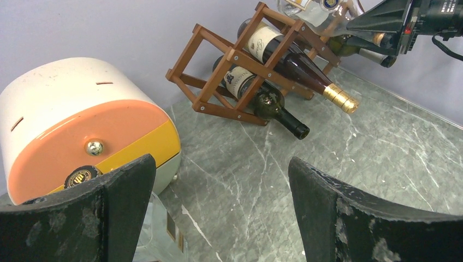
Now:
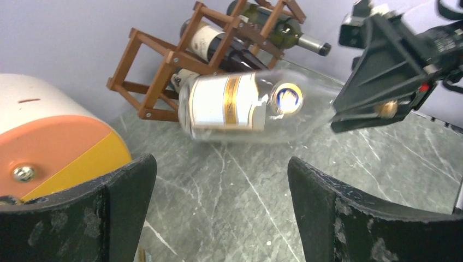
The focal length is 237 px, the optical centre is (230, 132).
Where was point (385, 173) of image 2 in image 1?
[443, 202]
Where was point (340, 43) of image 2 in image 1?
moved
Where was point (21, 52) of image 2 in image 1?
[98, 39]
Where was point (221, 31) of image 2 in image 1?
[280, 33]
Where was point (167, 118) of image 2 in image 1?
[218, 113]
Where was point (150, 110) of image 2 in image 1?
[204, 104]
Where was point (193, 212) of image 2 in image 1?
[230, 208]
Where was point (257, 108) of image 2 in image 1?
moved
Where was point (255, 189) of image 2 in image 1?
hidden
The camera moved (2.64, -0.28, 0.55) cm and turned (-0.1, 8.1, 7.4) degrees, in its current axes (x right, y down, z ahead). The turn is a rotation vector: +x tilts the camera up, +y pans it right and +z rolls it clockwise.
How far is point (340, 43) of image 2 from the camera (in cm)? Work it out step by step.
Match in image 1: it moved, so can't triangulate
Depth ≈ 34.3 cm
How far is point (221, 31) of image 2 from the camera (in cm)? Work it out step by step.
Match in image 1: (280, 33)
Lens distortion: small
Without the rotation = (280, 33) rotated by (0.1, -8.1, -7.4) degrees = (233, 31)
Shift in x = 233 - 221 = 12 px
Pixels from centre = 233 - 230 = 3 px
Depth = (focal length × move right - pixels from centre × move ahead) / shift = (237 × 2.64 - 3 × 0.55) / 12 = (625.68 - 1.65) / 12 = 624.03 / 12 = 52.0 cm
